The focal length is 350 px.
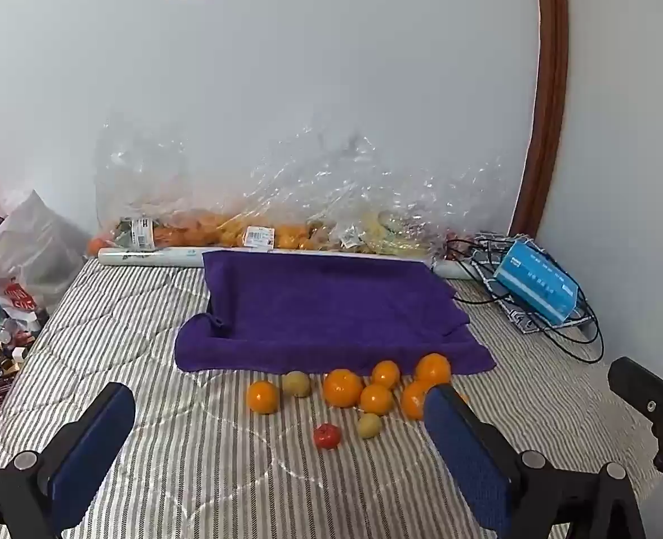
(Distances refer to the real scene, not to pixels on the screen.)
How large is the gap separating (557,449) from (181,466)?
0.417 m

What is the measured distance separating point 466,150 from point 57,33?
0.888 meters

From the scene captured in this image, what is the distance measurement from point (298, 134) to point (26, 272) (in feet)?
1.815

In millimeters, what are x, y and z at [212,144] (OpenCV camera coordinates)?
(-217, -238, 592)

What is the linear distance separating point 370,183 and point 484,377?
39.4cm

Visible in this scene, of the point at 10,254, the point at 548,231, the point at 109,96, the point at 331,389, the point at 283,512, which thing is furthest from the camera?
the point at 548,231

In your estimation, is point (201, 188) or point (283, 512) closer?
point (283, 512)

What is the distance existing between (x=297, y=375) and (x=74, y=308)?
1.147 ft

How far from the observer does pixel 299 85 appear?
1.877ft

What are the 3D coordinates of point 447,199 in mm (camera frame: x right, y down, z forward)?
(230, -138, 645)

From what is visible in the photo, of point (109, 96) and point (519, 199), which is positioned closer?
point (109, 96)

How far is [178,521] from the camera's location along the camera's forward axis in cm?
20.7

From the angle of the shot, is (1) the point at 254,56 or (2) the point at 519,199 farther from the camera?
(2) the point at 519,199

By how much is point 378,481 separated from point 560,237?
708 millimetres

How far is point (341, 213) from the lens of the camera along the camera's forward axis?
62.5cm

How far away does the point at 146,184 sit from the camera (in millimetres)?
445

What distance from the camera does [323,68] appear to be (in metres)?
0.564

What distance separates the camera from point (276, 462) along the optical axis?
0.278 meters

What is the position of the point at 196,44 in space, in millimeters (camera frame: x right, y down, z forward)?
(-223, -411, 491)

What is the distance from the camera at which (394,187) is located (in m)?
0.634

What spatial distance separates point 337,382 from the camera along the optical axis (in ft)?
1.113

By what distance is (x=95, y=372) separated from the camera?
0.322 meters

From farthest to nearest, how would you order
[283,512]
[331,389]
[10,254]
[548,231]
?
[548,231]
[10,254]
[331,389]
[283,512]
